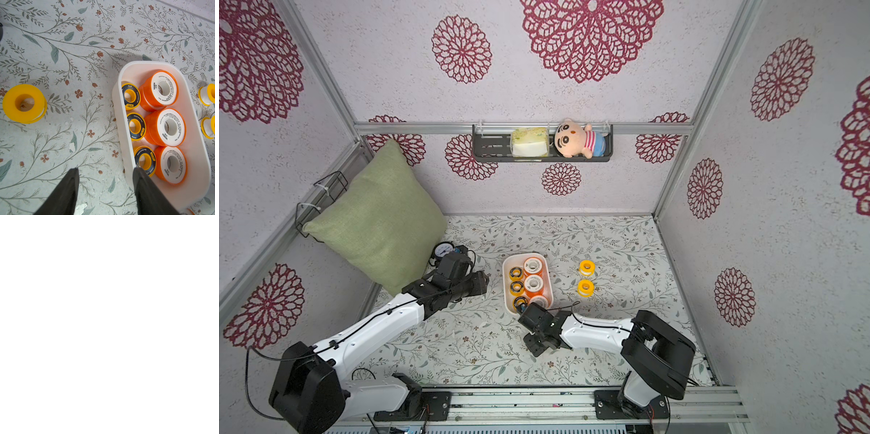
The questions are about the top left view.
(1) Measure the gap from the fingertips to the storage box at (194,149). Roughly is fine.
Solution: Approximately 24 centimeters
